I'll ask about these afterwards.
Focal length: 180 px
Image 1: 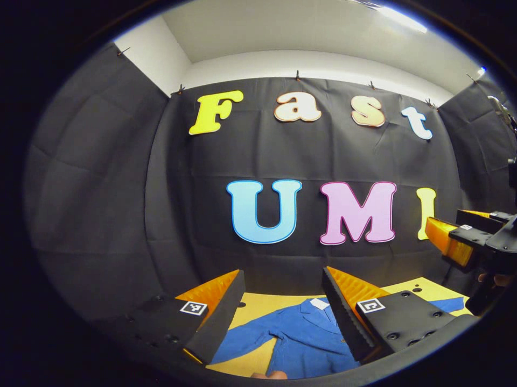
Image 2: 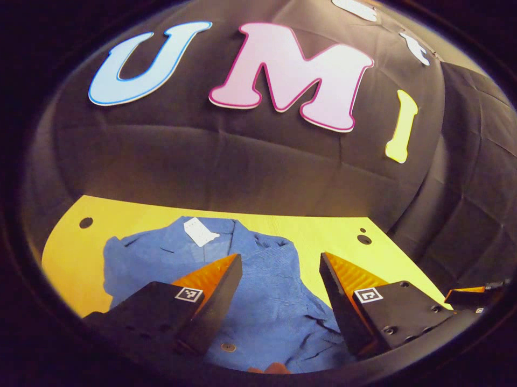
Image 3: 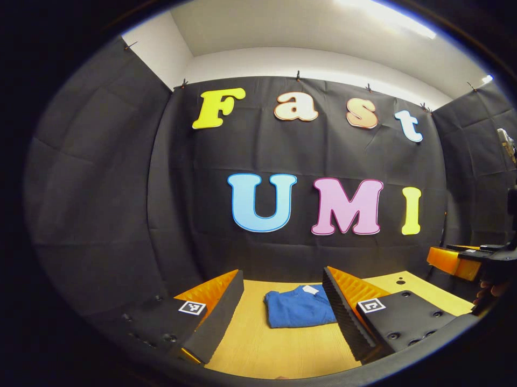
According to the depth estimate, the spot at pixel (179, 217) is 31 inches from the camera.
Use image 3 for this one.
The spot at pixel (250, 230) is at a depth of 30 inches.
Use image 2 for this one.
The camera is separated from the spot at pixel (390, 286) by 2 inches.
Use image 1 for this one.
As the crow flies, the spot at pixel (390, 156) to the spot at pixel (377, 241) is 19 inches.
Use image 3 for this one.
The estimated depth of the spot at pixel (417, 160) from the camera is 26 inches.
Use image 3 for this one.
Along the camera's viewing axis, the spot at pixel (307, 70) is 33 inches out.
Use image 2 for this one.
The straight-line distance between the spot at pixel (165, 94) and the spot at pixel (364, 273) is 17 inches.
